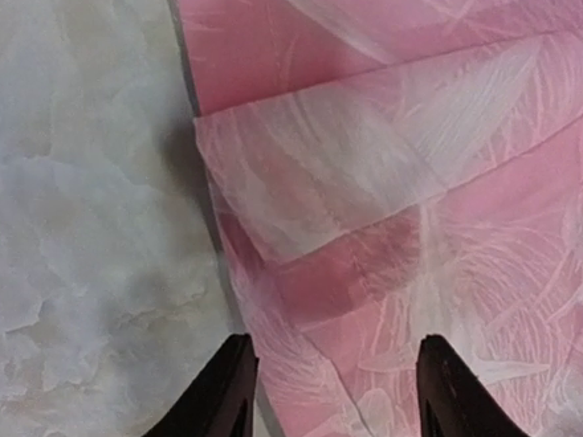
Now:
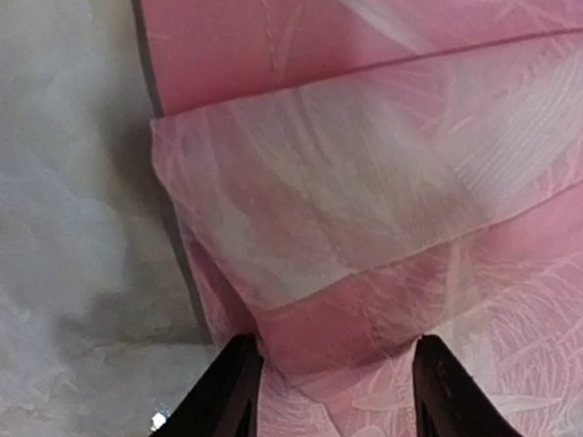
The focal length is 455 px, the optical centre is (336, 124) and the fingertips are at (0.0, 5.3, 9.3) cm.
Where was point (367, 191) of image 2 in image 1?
[350, 163]
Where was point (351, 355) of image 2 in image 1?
[350, 303]
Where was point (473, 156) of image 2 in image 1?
[427, 135]
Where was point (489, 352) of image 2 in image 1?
[475, 317]
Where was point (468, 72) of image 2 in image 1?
[417, 72]
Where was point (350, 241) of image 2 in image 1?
[341, 205]
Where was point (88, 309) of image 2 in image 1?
[136, 280]
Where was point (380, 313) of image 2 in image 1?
[370, 266]
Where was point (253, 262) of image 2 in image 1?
[269, 222]
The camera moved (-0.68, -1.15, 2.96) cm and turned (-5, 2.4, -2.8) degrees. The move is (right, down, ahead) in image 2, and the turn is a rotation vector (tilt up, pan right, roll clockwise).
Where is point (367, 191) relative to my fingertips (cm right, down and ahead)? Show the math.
Same point in image 1: (350, 163)
Lens distortion: small
With the camera's turn undone = (350, 163) rotated by (5, -2.4, 2.8) degrees = (330, 123)
Disparity in y = 123 - 191 = -68 px
Pixels from centre = 123 - 124 = -1 px
Depth = (focal length · move down - pixels from centre · move ahead) / disparity = (455 · (-1.15) - (-1) · 2.96) / (-68) = (-523.25 - (-2.96)) / (-68) = -520.29 / (-68) = 7.7 cm
Right of the camera = (x - centre x) · depth / focal length = (367 - 336) · 7.7 / 455 = 0.5 cm
Down from the camera = (y - centre y) · depth / focal length = (191 - 124) · 7.7 / 455 = 1.1 cm
From the fingertips = (right, down, depth) - fingertips = (0.5, 1.1, 7.7) - (0.0, 5.3, 9.3) = (0.5, -4.2, -1.6) cm
Between the fingers? no
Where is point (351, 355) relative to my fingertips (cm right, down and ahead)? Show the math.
Same point in image 1: (350, 303)
Lens distortion: too large to triangulate
Depth ≈ 9.1 cm
Right of the camera ≈ 0.3 cm
Down from the camera ≈ 5.1 cm
From the fingertips = (right, down, depth) - fingertips = (0.3, 5.1, 9.1) - (0.0, 5.3, 9.3) = (0.3, -0.2, -0.2) cm
Between the fingers? yes
